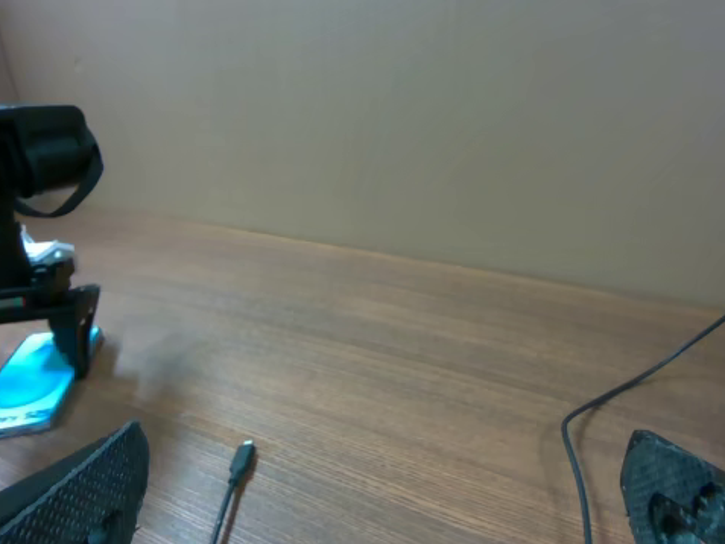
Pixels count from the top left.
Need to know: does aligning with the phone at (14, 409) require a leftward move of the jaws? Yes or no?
yes
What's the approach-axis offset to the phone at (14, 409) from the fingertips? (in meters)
about 0.224 m
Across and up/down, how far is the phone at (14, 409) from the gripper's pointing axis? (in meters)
0.287 m to the left; 0.180 m down
